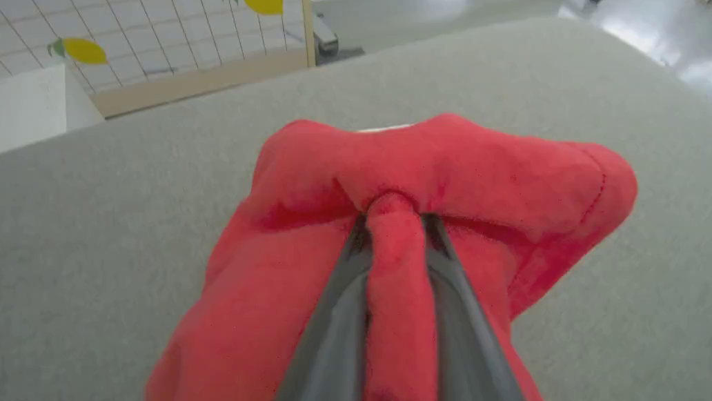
Now find how far the surface at (x=697, y=179) is from the surface at (x=41, y=63). A rough figure will do. Reply in plain English. Roughly 95 cm in a straight line.
From the camera, how far is the surface at (x=615, y=373)? A rough figure will do. Reply in plain English. I'd estimate 18 cm.
How far is the surface at (x=615, y=283) to the surface at (x=499, y=47)? A rough figure will do. Reply in plain English. Roughly 28 cm.
